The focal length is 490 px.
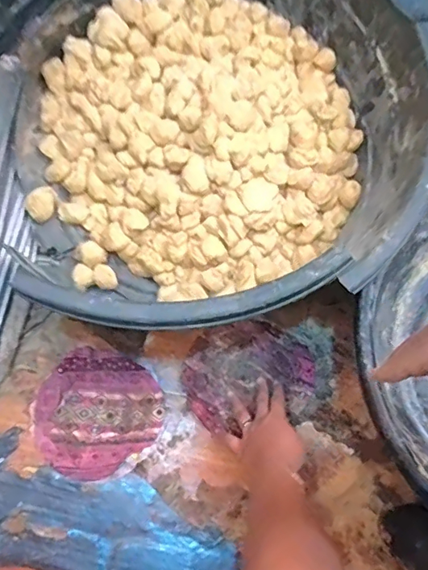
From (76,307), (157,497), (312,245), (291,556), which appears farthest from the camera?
(312,245)

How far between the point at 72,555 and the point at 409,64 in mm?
757

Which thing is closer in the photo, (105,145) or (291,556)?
(291,556)

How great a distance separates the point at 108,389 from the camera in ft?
2.17

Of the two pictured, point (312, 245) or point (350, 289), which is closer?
point (350, 289)

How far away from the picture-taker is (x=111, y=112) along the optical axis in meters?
0.73

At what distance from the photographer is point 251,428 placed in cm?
67.0

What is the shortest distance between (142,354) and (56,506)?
9.06 inches

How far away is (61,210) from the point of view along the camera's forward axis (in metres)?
0.72

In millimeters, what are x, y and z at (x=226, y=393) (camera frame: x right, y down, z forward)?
(17, 154, 680)

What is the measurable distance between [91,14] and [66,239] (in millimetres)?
335

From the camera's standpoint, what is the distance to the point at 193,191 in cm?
69.1

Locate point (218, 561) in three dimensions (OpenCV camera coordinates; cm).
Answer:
(0.5, 36.5, 61.4)

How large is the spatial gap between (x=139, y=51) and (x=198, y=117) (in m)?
0.19

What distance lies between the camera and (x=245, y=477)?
65.0 cm

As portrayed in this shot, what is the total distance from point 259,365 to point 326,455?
0.16 meters

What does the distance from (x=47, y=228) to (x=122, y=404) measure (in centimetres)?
27.9

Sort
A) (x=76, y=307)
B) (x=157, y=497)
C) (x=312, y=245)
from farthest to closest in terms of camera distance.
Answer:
(x=312, y=245) > (x=157, y=497) > (x=76, y=307)

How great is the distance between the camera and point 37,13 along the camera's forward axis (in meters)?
0.73

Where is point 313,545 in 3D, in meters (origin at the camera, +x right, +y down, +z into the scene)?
(0.082, 0.214, 0.382)

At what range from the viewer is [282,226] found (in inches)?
27.82

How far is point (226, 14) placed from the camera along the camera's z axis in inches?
30.52

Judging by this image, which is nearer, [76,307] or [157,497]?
[76,307]
